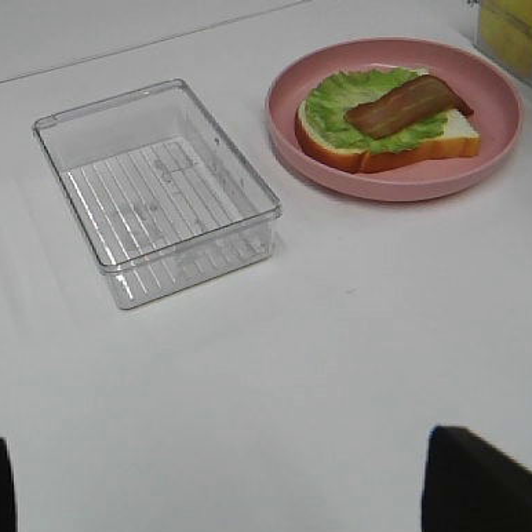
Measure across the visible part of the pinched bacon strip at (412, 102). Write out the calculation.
Actual size ≈ 9.3 cm
Edges: (347, 120), (455, 92)
Size in pixels = √((455 − 347)² + (120 − 92)²) = 112 px
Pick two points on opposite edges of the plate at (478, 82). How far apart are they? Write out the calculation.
Actual size ≈ 20.4 cm
Edges: (268, 119), (521, 119)
Size in pixels = 521 − 268 = 253 px
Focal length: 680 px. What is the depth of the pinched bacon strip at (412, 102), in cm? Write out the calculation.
Depth = focal length × actual size / size in pixels = 680 × 9.3 / 112 = 56.5 cm
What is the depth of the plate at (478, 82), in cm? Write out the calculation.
Depth = focal length × actual size / size in pixels = 680 × 20.4 / 253 = 54.8 cm
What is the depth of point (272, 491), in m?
0.381
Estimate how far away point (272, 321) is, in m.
0.462
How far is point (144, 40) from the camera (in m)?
0.721
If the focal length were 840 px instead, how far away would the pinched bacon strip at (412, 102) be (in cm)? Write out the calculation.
Depth = focal length × actual size / size in pixels = 840 × 9.3 / 112 = 69.8 cm
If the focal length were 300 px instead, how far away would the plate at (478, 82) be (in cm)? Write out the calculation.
Depth = focal length × actual size / size in pixels = 300 × 20.4 / 253 = 24.2 cm
